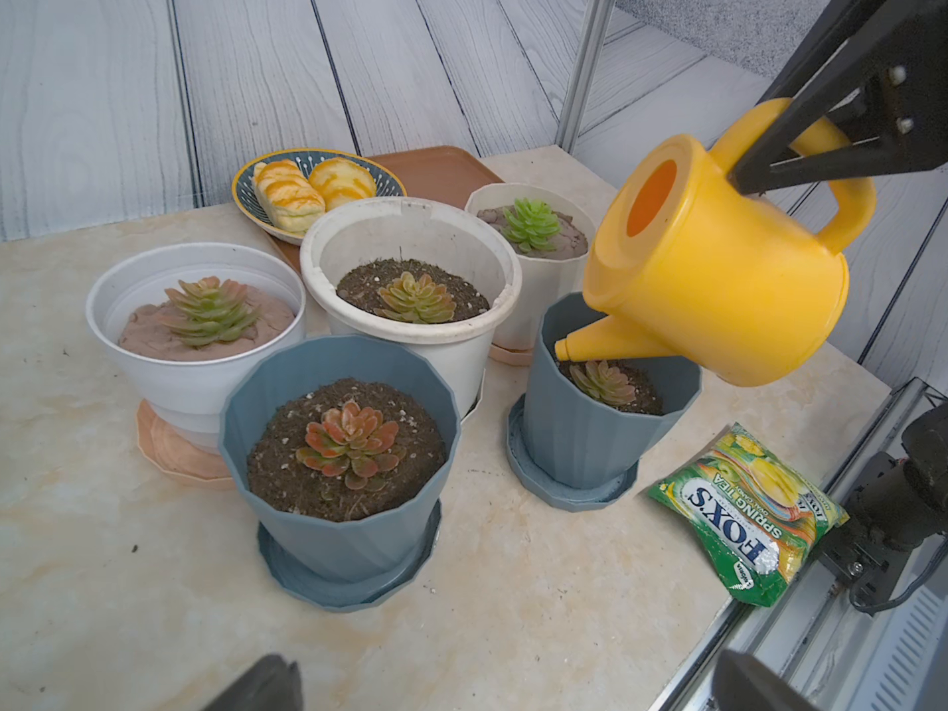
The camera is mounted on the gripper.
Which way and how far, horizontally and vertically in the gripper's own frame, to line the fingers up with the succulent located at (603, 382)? 0.092 m right, 0.059 m down.
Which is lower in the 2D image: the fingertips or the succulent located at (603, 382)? The fingertips.
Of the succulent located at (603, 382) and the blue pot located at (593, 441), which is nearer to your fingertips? The blue pot.
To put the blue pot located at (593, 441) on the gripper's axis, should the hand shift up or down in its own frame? Down.
